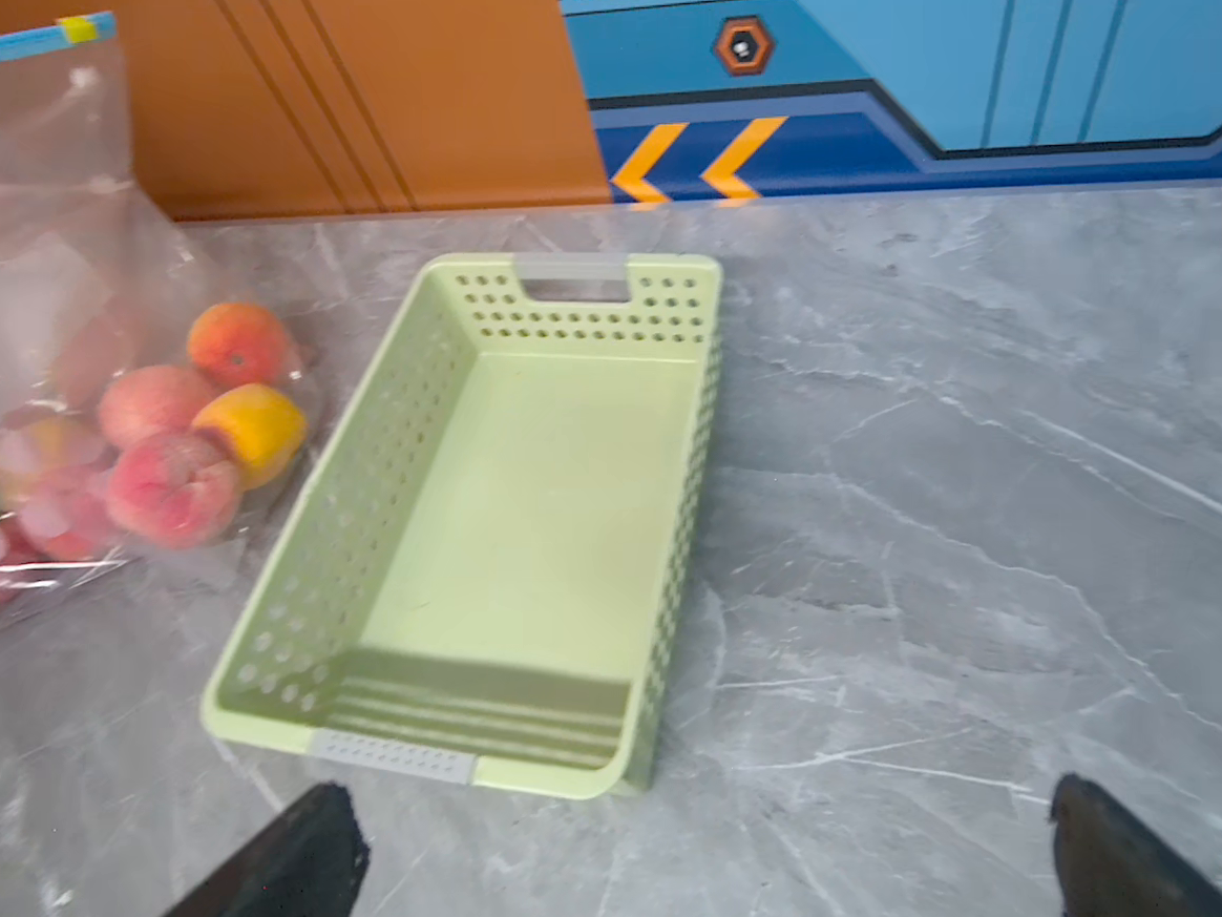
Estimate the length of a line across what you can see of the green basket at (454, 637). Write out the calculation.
Real size ≈ 29.9 cm
Edge pixels: (420, 774), (509, 256)
Apparent size = √((509 − 420)² + (774 − 256)²) = 526 px
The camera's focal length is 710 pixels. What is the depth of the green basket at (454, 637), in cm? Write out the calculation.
Depth = focal length × real size ÷ apparent size = 710 × 29.9 ÷ 526 = 40.4 cm
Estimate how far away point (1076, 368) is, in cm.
46.3
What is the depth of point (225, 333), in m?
0.506
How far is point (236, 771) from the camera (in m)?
0.396
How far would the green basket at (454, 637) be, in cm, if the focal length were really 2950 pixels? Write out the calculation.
Depth = focal length × real size ÷ apparent size = 2950 × 29.9 ÷ 526 = 167.7 cm
